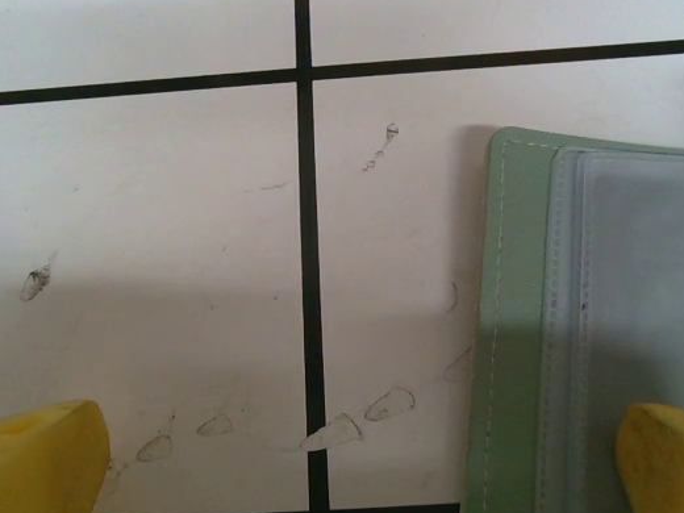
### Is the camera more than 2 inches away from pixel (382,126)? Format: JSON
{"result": true}

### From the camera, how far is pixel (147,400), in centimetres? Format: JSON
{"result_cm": 11.0}

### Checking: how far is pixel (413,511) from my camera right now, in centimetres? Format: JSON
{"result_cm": 10.1}

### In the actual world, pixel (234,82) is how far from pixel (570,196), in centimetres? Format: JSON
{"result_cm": 8.4}

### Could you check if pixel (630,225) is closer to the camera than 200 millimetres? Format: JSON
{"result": true}

